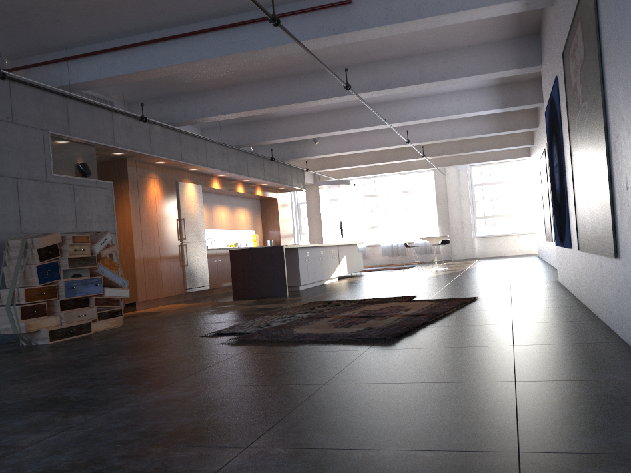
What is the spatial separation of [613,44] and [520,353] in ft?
6.81

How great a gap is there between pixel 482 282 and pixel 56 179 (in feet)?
23.2

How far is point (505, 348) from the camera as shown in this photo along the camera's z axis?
13.6 feet

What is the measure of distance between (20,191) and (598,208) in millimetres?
6711

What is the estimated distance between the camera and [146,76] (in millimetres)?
8534

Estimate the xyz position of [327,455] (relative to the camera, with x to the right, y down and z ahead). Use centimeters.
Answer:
(5, 86, 230)

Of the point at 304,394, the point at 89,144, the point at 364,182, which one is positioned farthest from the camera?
the point at 364,182

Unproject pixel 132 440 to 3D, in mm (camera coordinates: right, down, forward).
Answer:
(-843, 942, 2748)

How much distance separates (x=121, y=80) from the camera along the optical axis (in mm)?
8637

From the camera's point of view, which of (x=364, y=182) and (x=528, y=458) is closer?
(x=528, y=458)

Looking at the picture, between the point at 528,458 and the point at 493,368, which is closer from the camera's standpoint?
the point at 528,458

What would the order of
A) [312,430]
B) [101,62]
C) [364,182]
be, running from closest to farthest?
[312,430], [101,62], [364,182]

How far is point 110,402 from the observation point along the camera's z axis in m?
3.55

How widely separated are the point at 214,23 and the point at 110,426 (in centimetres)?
619

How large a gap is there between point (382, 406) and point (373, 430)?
0.38m

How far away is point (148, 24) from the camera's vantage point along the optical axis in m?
7.96

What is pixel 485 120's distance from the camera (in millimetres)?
15173

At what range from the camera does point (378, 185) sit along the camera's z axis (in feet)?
81.4

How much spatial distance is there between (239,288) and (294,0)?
5.85 m

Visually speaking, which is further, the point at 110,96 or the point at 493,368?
the point at 110,96

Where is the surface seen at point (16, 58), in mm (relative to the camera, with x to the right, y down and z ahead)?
(-4367, -2601, 8856)

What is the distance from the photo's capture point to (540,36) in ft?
30.0

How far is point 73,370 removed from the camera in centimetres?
485
